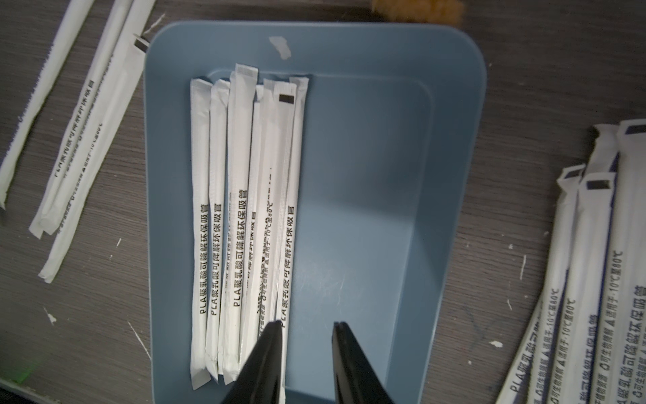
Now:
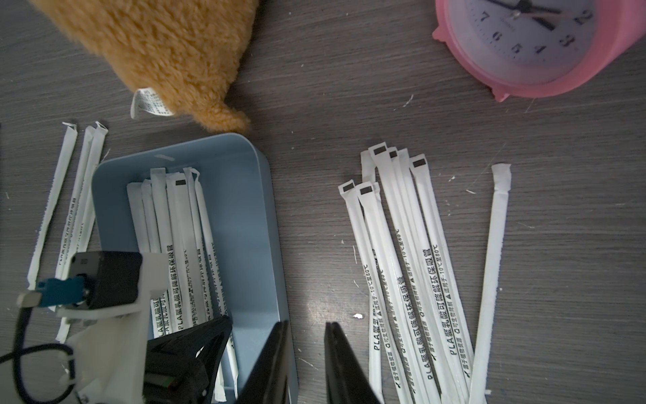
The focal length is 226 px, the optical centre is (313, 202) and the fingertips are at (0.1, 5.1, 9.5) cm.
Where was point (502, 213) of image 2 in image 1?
out of view
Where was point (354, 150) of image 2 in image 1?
[584, 119]
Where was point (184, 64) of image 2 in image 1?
out of view
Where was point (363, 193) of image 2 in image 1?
[592, 188]
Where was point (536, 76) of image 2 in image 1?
out of view
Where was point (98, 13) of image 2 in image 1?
out of view
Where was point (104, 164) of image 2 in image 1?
[173, 29]
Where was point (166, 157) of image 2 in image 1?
[283, 45]
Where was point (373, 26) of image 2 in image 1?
out of view
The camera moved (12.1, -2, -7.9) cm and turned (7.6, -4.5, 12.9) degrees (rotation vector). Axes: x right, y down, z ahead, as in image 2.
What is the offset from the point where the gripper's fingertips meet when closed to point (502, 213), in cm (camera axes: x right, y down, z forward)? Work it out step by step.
Match in image 1: out of view, so can't triangulate
Depth ≈ 18.1 cm
Right of the camera = (x - centre x) * depth / focal length = (502 - 313) * 18.1 / 226 = 15.1 cm
Down from the camera = (y - centre y) * depth / focal length = (213 - 202) * 18.1 / 226 = 0.9 cm
From the fingertips = (right, down, depth) - fingertips = (15.1, 0.9, 18.1) - (0.1, 5.1, 9.5) = (15.0, -4.2, 8.6) cm
Is that point where the fingertips would close? no
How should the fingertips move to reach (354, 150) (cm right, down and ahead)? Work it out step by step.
Match in image 1: (584, 119)
Lens distortion: small
Without the rotation = (584, 119) rotated by (-7.6, 4.5, -12.9) degrees = (589, 84)
Disparity in x = 589 - 354 = 235 px
Pixels from centre = 589 - 313 = 276 px
Depth = (focal length * move right - pixels from centre * move ahead) / disparity = (226 * 12.1 - 276 * (-7.9)) / 235 = (2734.6 - (-2180.4)) / 235 = 4915 / 235 = 20.9 cm
Right of the camera ≈ 3.8 cm
Down from the camera ≈ -4.5 cm
From the fingertips = (right, down, depth) - fingertips = (3.8, -4.5, 20.9) - (0.1, 5.1, 9.5) = (3.7, -9.6, 11.4) cm
Is that point where the fingertips would close? no
